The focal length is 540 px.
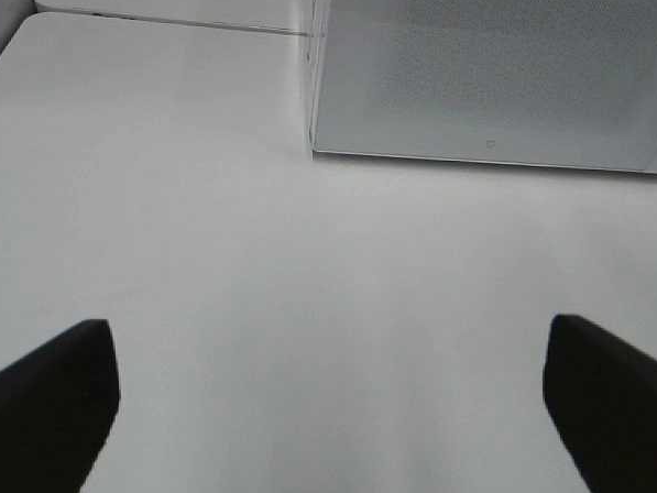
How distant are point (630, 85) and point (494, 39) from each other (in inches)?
5.27

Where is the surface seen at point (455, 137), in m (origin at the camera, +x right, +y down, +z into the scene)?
(0.118, -0.102, 0.499)

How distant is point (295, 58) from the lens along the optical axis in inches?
24.61

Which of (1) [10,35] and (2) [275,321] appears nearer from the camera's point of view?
(2) [275,321]

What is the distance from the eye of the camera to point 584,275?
45.7 centimetres

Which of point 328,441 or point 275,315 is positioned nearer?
point 328,441

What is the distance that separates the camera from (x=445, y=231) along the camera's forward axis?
47.6cm

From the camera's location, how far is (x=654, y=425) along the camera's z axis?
0.087 meters

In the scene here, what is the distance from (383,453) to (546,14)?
1.115 feet

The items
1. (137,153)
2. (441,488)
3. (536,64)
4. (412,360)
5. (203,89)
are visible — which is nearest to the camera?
(441,488)

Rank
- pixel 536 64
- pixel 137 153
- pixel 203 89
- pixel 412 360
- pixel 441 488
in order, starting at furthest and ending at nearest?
pixel 203 89 → pixel 137 153 → pixel 536 64 → pixel 412 360 → pixel 441 488

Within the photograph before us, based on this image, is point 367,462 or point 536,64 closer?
point 367,462

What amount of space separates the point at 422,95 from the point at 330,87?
3.14 inches

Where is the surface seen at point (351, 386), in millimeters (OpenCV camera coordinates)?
(16, 96, 380)

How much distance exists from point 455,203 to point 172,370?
0.926 feet

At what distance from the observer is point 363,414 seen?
36.8cm

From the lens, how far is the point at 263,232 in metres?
0.459

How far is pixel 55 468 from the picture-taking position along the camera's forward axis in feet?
0.323

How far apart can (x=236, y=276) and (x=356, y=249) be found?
0.102 metres

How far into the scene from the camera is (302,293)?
1.393ft

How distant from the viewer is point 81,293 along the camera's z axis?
409 millimetres

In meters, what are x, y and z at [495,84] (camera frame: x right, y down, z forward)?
(0.142, -0.138, 0.456)

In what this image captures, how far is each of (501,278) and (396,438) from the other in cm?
16.3
